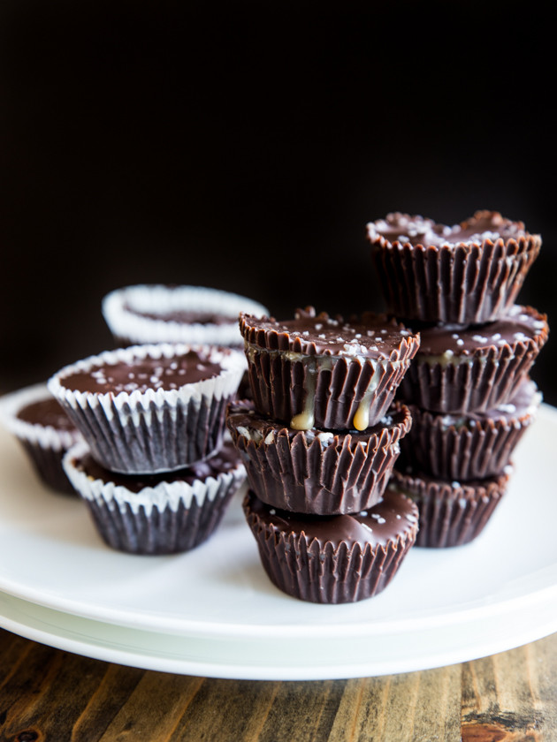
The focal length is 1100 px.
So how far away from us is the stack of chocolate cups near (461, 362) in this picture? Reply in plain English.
Its depth is about 29.4cm.

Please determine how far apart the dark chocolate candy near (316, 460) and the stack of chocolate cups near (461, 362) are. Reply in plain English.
Around 5.1cm.

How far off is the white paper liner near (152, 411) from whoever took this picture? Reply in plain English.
Close to 30.3cm.

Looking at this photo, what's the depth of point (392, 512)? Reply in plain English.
Close to 29.2cm.

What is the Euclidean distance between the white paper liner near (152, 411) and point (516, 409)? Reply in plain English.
Somewhere around 10.3cm.

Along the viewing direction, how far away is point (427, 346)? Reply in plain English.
29.6cm or so.

